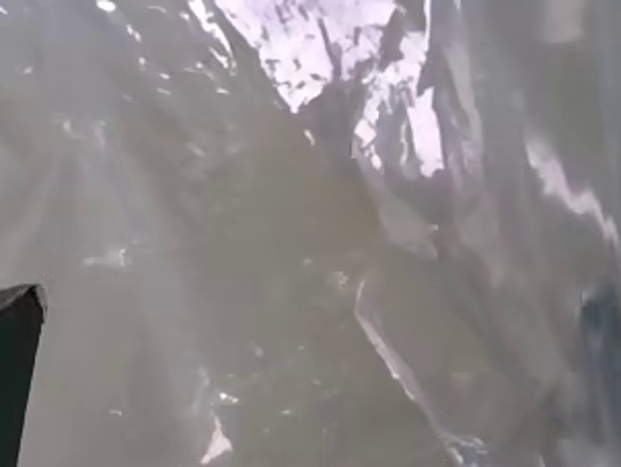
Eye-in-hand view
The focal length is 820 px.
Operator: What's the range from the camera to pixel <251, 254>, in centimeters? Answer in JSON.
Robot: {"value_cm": 11.3}
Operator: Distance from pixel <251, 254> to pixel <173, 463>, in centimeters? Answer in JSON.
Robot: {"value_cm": 3.2}
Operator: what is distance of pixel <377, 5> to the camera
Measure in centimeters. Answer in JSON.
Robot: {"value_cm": 10.7}
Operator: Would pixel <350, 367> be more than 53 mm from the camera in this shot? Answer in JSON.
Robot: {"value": true}
